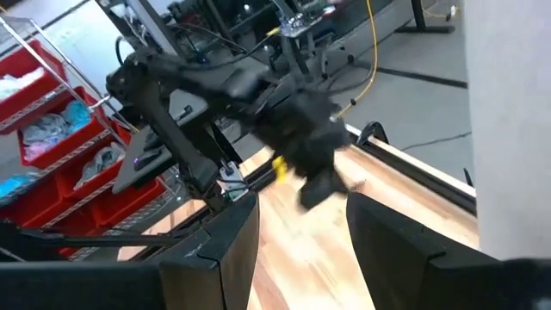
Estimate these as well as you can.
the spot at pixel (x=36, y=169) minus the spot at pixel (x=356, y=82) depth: -0.9 m
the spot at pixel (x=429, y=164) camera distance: 1.7 m
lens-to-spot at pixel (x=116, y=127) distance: 2.3 m
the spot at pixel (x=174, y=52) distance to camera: 1.0 m
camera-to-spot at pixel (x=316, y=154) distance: 0.4 m
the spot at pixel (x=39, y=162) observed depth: 2.0 m
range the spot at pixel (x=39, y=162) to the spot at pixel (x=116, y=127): 0.6 m
